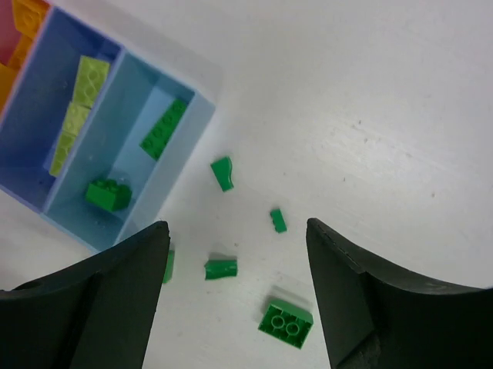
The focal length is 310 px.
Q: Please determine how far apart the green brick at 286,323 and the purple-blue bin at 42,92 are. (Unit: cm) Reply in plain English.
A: Measured in 3D, the distance from the green brick to the purple-blue bin at 42,92 is 32.9 cm.
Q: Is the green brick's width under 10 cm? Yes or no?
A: Yes.
